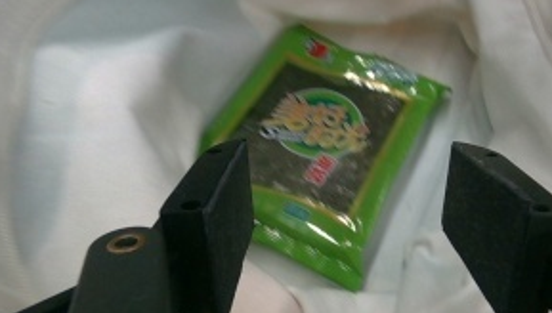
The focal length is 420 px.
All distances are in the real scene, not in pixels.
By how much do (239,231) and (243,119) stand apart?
14.6 cm

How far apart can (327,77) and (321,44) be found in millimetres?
26

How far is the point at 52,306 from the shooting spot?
0.234 ft

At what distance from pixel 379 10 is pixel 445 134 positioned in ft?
0.311

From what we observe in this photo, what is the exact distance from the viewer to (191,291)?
0.266 feet

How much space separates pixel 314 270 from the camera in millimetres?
198

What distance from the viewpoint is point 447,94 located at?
0.270 meters

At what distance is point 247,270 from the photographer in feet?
0.567

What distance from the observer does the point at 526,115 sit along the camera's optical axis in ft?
0.695

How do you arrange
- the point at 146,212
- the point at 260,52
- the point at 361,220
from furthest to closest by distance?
the point at 260,52
the point at 361,220
the point at 146,212

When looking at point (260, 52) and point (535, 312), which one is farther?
point (260, 52)

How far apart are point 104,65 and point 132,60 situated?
0.010 metres

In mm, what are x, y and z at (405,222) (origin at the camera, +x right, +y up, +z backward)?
(74, -37, -227)

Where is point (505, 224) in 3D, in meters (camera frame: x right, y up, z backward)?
(0.047, -0.014, -0.079)

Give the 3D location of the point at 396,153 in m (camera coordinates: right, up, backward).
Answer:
(0.067, 0.002, -0.225)

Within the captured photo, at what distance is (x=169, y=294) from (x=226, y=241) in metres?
0.025

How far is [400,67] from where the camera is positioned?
254 millimetres

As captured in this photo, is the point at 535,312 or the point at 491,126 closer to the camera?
the point at 535,312

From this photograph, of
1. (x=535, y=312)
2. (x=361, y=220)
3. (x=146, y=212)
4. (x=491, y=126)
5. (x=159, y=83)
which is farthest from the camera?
(x=491, y=126)

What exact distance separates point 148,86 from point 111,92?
0.57 inches

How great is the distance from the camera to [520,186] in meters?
0.080

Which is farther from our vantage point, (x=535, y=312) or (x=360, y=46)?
(x=360, y=46)

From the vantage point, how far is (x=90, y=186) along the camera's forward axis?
140mm
